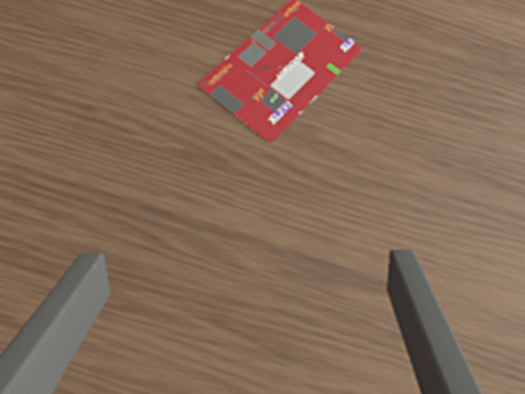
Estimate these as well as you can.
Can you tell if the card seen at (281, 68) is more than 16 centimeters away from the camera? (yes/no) yes
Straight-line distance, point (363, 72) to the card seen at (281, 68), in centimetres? about 4.9 centimeters
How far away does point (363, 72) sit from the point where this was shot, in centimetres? about 29.2 centimeters
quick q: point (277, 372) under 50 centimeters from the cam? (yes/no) yes
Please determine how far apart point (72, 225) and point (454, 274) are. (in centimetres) about 19.2 centimeters
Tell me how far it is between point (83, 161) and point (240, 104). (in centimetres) about 8.8 centimeters
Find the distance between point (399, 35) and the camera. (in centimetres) about 30.3 centimeters
